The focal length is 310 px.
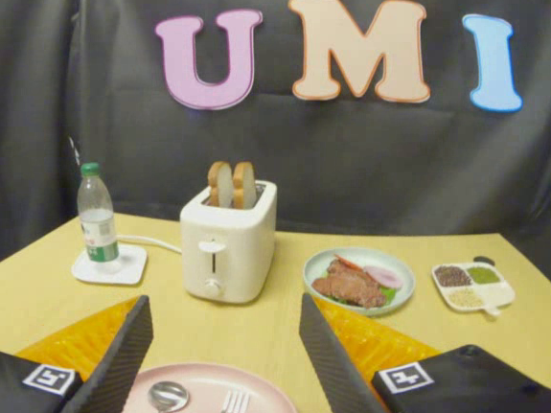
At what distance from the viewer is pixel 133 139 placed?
0.794m

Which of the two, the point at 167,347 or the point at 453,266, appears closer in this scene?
the point at 167,347

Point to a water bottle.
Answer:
(96, 215)

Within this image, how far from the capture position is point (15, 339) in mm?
296

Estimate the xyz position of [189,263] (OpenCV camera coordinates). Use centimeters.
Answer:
(-12.7, 10.2, 45.5)

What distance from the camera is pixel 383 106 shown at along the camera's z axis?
673 millimetres

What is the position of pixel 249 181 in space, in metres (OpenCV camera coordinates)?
(-0.042, -0.046, 0.508)

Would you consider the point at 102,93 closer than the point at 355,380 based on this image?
No

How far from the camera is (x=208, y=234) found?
42.3 cm

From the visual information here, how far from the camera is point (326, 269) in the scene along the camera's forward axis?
0.549 metres

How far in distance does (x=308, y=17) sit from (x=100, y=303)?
81.2 cm

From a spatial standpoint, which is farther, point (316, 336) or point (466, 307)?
point (466, 307)

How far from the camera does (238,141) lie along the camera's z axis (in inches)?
29.81

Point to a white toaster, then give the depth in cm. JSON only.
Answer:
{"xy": [228, 242], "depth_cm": 42.3}

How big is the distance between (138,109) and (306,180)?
50.3cm

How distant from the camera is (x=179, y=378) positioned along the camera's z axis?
30.2 centimetres

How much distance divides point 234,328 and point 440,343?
30.3 centimetres

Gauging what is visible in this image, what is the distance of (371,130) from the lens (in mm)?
698

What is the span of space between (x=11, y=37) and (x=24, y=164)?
44.9 cm
